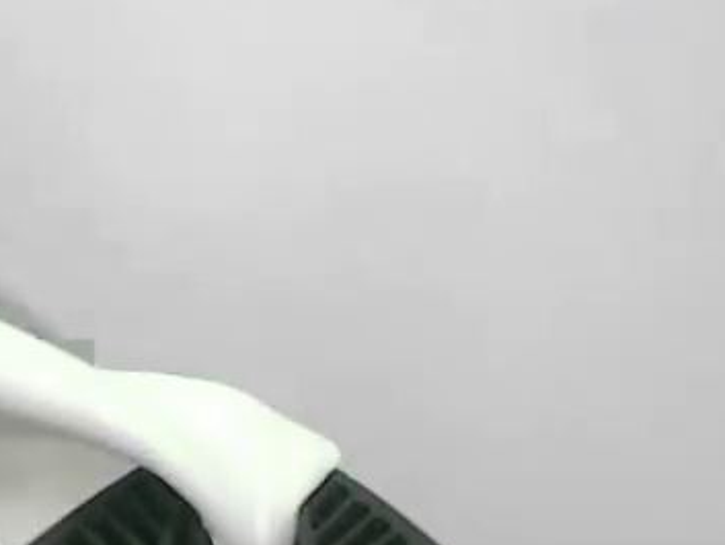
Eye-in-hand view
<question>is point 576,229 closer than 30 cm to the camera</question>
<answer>No.</answer>
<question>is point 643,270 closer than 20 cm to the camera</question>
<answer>No.</answer>
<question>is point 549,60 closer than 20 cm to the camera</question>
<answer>No.</answer>
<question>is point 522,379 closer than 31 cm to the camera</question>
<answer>No.</answer>
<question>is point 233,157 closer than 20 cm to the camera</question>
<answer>No.</answer>
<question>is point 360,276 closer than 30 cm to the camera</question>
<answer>No.</answer>
